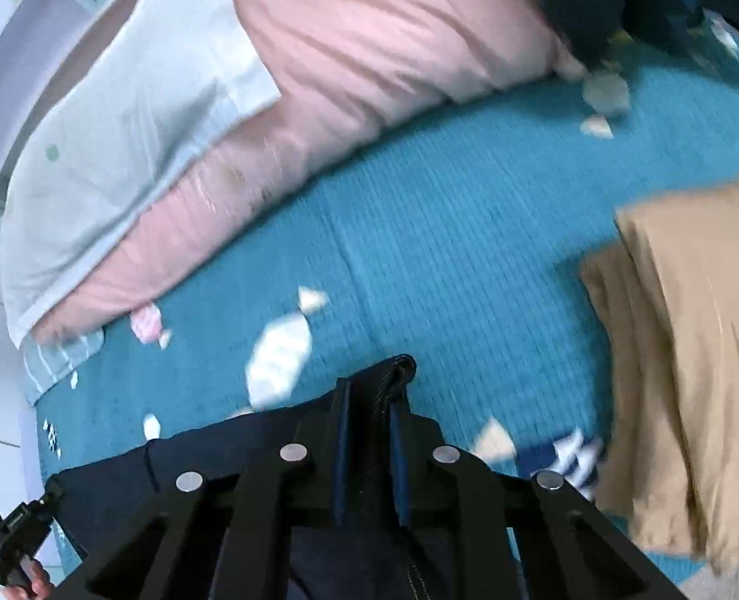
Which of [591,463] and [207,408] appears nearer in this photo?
[591,463]

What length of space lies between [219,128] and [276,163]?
7.4 cm

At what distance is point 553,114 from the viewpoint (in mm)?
303

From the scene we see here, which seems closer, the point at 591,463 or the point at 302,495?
the point at 302,495

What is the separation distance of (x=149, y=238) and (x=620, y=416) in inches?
20.77

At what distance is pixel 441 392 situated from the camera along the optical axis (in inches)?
10.29

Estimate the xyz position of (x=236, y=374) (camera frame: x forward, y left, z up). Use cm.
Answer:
(34.4, 14.5, -8.1)

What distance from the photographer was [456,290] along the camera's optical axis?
28.5 cm

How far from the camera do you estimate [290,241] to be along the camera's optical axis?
1.241ft

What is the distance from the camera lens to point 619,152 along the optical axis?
0.260 meters

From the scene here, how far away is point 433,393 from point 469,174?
0.715 ft

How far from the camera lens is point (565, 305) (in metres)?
0.242

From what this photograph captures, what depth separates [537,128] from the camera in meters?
0.305

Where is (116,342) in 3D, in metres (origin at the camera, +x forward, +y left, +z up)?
(0.464, 0.439, -0.072)

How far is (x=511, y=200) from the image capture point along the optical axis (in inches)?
11.55

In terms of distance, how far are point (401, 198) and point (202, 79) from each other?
23.4 cm

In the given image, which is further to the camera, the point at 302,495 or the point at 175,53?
the point at 175,53

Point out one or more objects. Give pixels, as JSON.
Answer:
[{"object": "folded tan garment", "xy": [703, 358]}, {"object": "jeans", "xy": [364, 566]}]
